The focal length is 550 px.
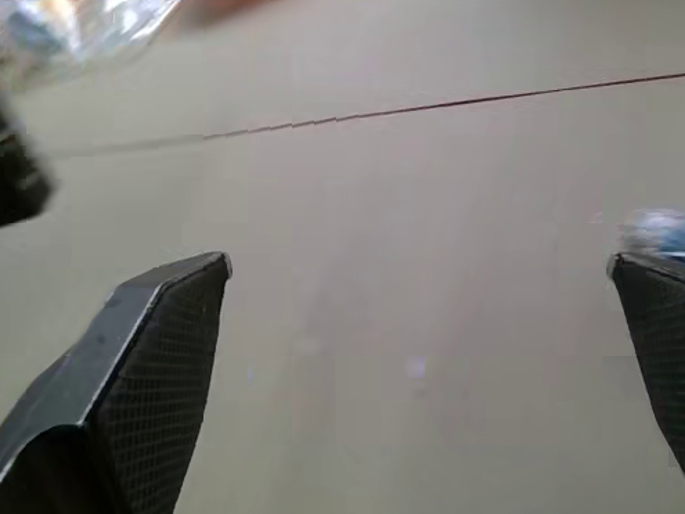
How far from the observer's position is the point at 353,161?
218 millimetres

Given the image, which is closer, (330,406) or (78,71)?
(330,406)

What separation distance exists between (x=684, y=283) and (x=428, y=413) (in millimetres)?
82

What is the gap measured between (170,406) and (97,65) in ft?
1.396

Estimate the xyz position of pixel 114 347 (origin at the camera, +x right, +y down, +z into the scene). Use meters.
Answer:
(-0.027, 0.011, 0.066)

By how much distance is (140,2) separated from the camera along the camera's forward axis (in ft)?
1.416

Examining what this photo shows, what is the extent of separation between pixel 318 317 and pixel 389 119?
0.300ft

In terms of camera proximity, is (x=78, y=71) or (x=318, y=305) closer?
(x=318, y=305)

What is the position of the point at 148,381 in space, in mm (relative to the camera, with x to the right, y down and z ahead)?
(-23, 15, 68)

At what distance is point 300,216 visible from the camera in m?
0.214

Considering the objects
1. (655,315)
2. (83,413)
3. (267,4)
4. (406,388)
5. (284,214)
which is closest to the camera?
(83,413)

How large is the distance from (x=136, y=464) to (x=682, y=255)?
0.392ft

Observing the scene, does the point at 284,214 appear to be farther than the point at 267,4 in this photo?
No

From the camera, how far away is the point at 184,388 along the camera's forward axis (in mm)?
77

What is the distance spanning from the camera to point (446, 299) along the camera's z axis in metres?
0.162

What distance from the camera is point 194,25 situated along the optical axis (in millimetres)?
390

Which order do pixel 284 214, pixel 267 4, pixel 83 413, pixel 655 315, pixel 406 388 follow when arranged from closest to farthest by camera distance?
1. pixel 83 413
2. pixel 655 315
3. pixel 406 388
4. pixel 284 214
5. pixel 267 4

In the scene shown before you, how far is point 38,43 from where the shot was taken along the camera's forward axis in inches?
17.50

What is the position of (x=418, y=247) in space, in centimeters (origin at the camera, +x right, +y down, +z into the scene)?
(2.5, -0.3, 17.8)

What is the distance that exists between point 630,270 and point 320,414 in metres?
0.097

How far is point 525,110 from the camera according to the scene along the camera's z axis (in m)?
0.190

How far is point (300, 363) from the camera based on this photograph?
0.561 ft
